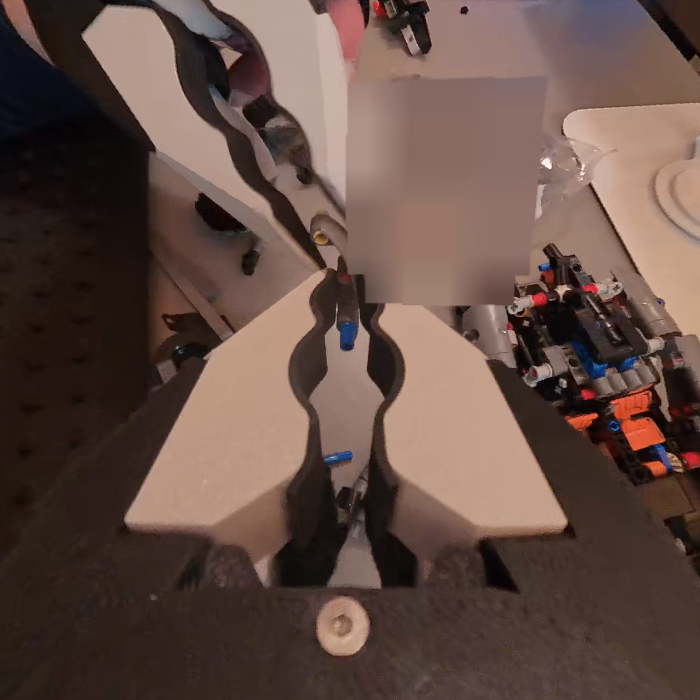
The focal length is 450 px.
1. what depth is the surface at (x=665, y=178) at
Around 342 mm
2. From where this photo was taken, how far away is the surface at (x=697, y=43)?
Around 432 mm
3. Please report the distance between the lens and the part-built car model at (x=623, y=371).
Around 218 mm
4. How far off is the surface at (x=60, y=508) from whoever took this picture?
Around 67 mm
